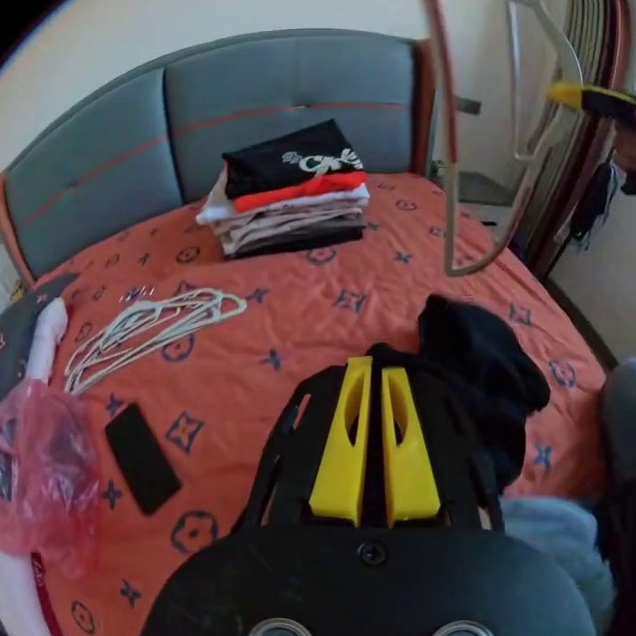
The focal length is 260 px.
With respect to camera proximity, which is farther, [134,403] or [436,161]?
[436,161]

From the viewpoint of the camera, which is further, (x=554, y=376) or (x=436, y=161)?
(x=436, y=161)

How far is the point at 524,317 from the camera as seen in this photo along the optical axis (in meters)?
0.405

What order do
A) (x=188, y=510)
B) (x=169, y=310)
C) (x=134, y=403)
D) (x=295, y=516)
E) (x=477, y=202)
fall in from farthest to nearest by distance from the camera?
(x=477, y=202) > (x=169, y=310) > (x=134, y=403) > (x=188, y=510) > (x=295, y=516)

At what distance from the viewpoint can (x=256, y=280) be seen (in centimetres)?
52.5

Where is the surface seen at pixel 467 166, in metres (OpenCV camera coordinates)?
(0.763, -0.867, 1.119)

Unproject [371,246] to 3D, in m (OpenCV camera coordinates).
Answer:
(0.120, -0.170, 0.585)

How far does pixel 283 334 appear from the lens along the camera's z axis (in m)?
0.427

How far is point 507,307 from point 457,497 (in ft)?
1.693

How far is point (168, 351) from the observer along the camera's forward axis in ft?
1.388

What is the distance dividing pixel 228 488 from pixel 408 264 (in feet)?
1.733

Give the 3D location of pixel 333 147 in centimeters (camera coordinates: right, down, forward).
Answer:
(2.2, -40.1, 53.4)

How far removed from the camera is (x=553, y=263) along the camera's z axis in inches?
34.62

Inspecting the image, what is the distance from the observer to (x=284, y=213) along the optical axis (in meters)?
0.539

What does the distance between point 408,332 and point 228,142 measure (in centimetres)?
86.0

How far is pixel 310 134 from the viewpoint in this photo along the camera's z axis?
0.548m

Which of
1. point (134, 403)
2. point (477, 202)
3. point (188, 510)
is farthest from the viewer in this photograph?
point (477, 202)

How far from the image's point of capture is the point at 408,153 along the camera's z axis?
2.924 ft

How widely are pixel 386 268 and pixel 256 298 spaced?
10.68 inches

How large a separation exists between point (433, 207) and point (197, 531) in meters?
0.940

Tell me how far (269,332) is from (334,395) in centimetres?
34.8

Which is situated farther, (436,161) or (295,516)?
(436,161)

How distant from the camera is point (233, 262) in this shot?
0.572 meters
